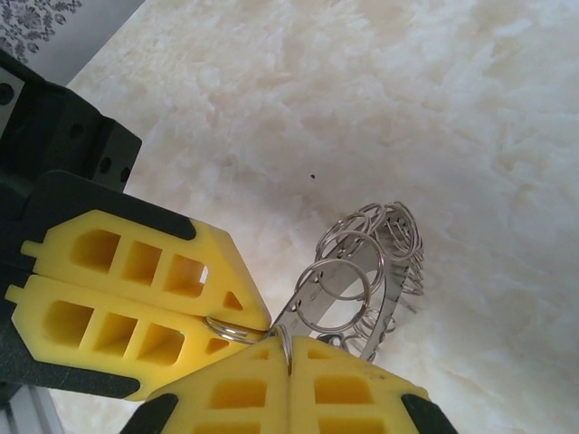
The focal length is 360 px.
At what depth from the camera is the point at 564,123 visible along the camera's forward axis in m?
0.235

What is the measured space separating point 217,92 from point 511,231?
1.018 feet

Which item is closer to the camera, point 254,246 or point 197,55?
point 254,246

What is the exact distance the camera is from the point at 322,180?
0.953 ft

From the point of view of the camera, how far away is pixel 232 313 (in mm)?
102

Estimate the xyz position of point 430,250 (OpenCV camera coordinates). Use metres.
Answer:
(0.094, 0.019, 0.237)

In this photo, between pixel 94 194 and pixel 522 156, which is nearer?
pixel 94 194

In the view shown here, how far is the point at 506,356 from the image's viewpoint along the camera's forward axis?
19.8 centimetres

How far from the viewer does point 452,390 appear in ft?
0.661

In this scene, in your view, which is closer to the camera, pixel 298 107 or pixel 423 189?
pixel 423 189

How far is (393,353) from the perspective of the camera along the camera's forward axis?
0.724ft

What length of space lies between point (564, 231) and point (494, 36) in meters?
0.169

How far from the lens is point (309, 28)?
0.370 m

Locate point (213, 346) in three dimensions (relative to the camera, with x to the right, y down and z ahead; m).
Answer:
(-0.022, 0.037, 0.103)

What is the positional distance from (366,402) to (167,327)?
6.5cm

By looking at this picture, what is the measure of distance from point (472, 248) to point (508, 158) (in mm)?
69

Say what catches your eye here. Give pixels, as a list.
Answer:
- keyring [362, 287]

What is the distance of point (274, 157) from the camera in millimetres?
320
